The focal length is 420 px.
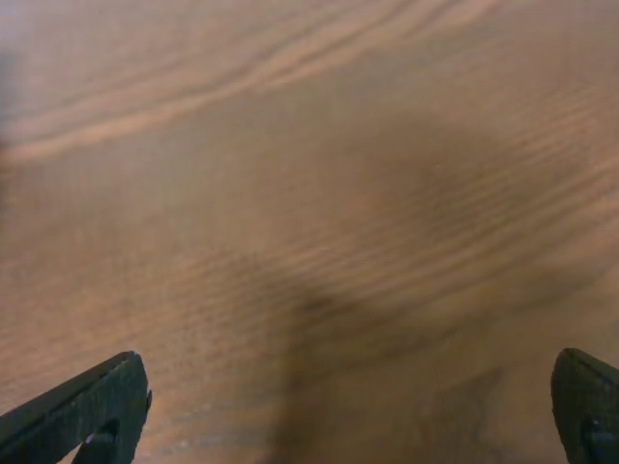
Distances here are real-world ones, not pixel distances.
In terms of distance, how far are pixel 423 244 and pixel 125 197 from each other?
0.146 metres

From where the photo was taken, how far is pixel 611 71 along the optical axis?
196mm

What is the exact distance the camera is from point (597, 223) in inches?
6.20

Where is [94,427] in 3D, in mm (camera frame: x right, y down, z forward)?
(-40, 37, 81)

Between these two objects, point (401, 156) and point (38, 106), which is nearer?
point (401, 156)

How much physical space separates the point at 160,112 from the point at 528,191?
0.646 feet

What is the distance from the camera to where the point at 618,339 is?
13.5 centimetres

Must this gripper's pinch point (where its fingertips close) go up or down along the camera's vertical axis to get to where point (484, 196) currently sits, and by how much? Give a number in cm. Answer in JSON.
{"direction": "up", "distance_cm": 5.0}

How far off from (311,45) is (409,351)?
0.615ft

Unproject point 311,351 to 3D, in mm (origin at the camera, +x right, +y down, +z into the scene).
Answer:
(1, 44, 156)

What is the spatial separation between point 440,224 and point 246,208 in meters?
0.087

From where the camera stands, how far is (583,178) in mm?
169

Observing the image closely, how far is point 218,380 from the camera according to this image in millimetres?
157

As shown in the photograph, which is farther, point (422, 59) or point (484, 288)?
point (422, 59)

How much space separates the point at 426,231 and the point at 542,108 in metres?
0.089

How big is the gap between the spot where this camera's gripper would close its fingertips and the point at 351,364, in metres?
0.058

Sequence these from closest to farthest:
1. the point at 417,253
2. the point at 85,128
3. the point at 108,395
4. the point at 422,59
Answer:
the point at 108,395 < the point at 417,253 < the point at 422,59 < the point at 85,128

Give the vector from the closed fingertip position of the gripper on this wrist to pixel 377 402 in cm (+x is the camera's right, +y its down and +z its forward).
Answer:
(1.6, 2.4, 4.7)

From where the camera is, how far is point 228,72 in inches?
9.84

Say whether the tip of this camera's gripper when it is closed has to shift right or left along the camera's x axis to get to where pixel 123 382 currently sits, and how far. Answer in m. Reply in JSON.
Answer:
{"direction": "left", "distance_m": 0.046}

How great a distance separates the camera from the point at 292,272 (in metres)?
0.174

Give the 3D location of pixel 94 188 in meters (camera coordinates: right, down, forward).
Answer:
(-0.108, -0.022, 0.221)

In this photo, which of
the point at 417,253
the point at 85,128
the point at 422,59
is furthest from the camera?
the point at 85,128

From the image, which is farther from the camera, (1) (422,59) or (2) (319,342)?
(1) (422,59)

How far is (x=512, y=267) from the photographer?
156 millimetres

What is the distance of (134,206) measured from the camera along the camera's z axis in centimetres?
20.9

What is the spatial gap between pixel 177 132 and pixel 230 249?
0.085 meters
